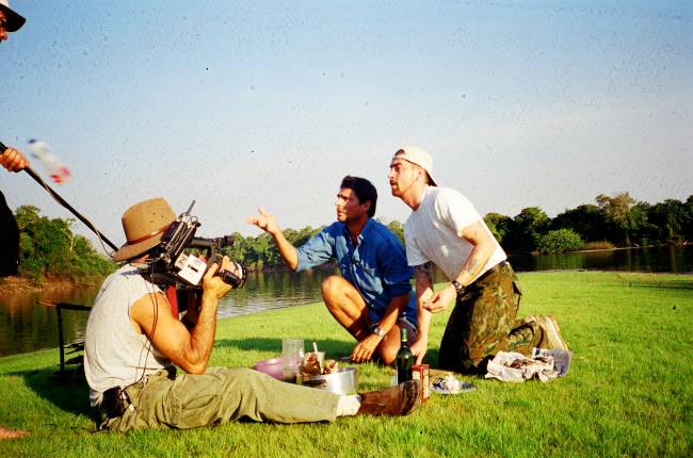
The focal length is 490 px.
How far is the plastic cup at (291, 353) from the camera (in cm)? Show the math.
Opposite edges: (293, 338), (293, 368)
Physical size ~ 29.7 cm
Apparent size = 368 - 338 = 30 px
Distance = focal length * physical size / apparent size = 490 * 29.7 / 30 = 485.1 cm
